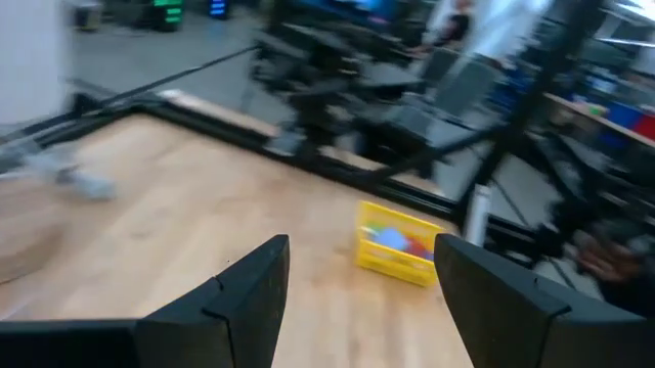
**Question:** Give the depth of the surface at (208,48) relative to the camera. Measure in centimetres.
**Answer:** 406.2 cm

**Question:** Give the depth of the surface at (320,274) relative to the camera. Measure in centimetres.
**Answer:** 46.8 cm

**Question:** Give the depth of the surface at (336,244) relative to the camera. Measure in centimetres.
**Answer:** 53.4 cm

